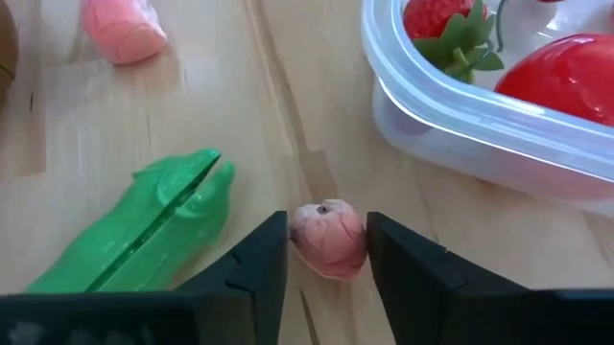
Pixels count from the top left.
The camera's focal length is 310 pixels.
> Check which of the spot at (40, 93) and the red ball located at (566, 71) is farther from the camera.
spot at (40, 93)
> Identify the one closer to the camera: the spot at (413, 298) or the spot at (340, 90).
spot at (413, 298)
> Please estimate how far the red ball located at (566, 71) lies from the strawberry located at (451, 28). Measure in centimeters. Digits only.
4.0
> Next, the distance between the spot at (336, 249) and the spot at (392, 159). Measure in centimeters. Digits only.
5.4
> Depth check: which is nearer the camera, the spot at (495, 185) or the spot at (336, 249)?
spot at (336, 249)
